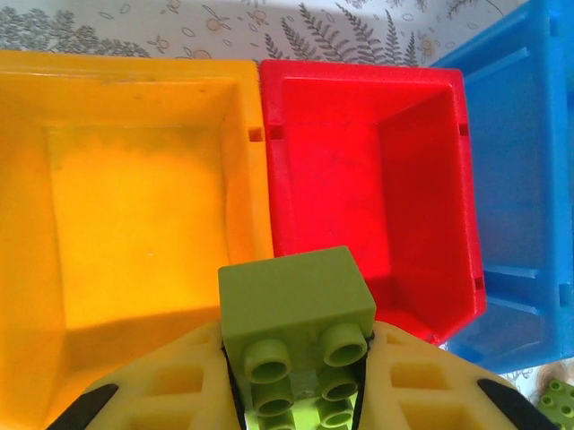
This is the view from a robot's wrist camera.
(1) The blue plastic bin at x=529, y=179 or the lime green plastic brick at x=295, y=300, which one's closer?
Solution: the lime green plastic brick
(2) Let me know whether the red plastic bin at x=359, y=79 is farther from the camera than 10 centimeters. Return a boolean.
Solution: true
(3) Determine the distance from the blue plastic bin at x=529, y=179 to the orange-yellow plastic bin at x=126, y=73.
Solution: about 20.5 centimeters
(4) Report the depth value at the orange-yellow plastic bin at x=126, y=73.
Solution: about 14.4 centimeters
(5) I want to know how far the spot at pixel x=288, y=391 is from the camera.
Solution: about 7.9 centimeters
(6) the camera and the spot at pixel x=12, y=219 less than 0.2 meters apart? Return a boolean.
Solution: true
